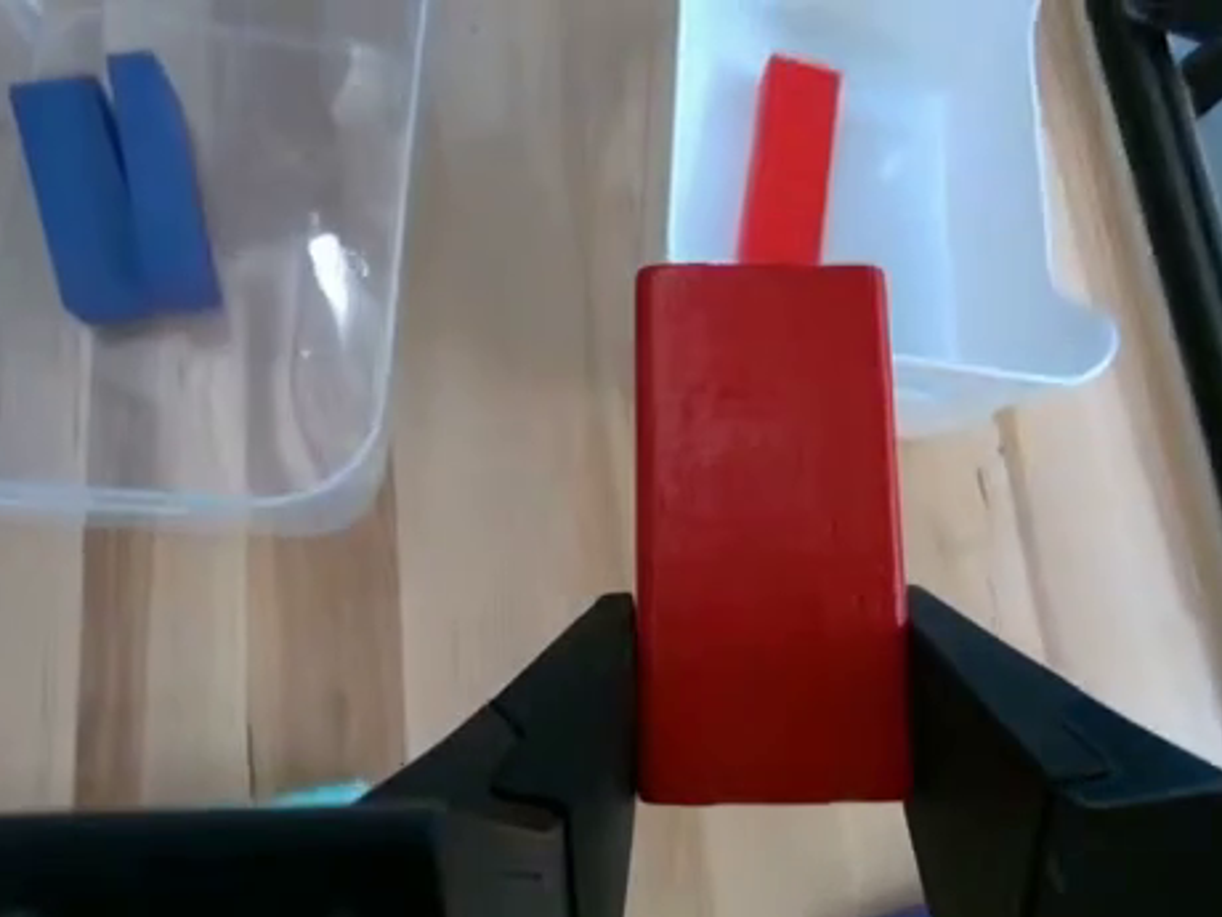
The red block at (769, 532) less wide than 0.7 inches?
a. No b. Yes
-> a.
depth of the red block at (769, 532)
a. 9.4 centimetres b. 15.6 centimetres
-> a.
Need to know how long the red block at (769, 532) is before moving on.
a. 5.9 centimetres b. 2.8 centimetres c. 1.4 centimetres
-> a.
